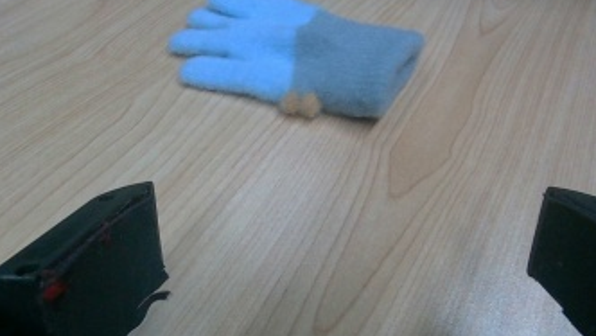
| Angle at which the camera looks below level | 49° |
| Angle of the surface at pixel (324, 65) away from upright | 70° |
